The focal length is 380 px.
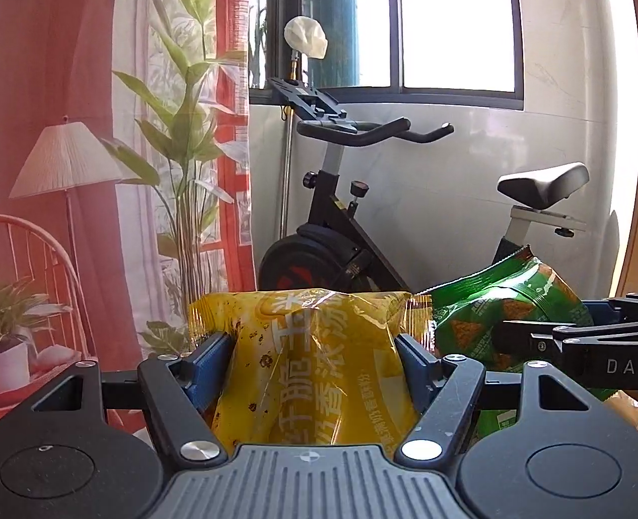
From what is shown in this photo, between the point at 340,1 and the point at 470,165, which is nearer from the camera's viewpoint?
the point at 470,165

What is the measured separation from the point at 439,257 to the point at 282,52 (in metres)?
1.063

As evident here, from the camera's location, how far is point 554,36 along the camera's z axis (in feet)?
2.678

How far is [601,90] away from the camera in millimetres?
774

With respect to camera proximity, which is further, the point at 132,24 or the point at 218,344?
the point at 132,24

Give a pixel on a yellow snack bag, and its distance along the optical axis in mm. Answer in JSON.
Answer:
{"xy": [312, 364], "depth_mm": 126}

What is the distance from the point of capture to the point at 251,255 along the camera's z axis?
1016 mm

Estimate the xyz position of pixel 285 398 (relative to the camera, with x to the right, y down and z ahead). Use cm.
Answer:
(-1.1, 4.7, 12.2)

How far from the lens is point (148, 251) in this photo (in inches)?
29.34

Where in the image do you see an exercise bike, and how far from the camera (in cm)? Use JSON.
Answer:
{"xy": [334, 210], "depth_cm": 112.3}

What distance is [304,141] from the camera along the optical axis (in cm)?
146.1

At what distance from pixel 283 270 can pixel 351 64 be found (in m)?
0.885

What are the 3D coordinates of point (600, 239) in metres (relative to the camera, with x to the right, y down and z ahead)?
(0.822, -0.053, 0.872)

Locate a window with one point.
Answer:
[443, 1]

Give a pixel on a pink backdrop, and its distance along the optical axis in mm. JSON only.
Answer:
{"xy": [15, 61], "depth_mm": 405}

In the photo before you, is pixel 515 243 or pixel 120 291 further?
pixel 515 243

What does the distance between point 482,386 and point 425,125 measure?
1.198 metres

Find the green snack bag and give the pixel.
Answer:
(509,308)

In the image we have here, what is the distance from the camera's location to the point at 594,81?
781 millimetres

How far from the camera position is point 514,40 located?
951 millimetres

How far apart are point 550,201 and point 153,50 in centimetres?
89.1

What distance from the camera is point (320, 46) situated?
4.384 feet
